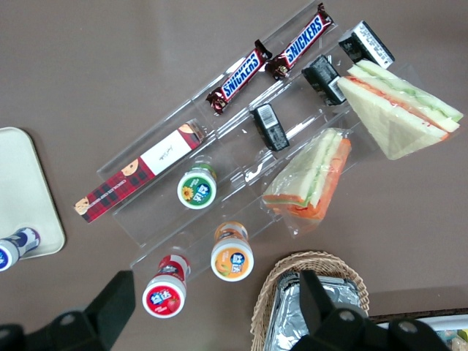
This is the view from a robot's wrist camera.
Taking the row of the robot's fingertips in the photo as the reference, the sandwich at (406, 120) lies above it.
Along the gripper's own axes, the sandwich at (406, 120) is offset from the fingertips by 0.20 m right, 0.10 m up and 0.18 m forward.
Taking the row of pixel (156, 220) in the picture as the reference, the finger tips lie below it.
